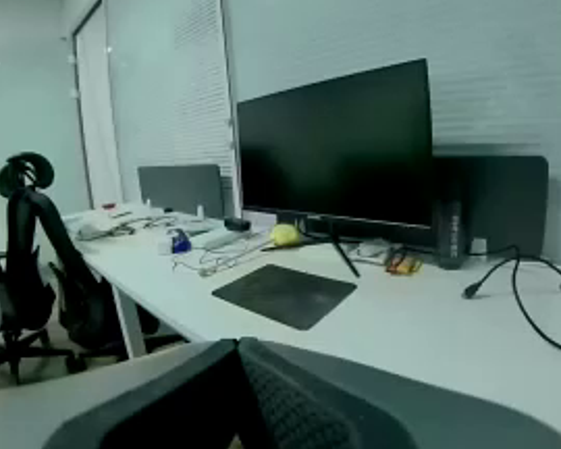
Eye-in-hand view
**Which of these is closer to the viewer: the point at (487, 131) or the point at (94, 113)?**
point at (487, 131)

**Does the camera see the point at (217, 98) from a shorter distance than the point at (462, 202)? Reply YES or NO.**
NO

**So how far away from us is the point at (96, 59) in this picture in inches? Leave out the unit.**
80.2

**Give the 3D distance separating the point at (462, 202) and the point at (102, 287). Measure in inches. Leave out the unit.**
47.5

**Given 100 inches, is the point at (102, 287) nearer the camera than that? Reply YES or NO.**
YES

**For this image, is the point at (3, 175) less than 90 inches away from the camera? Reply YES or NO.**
YES

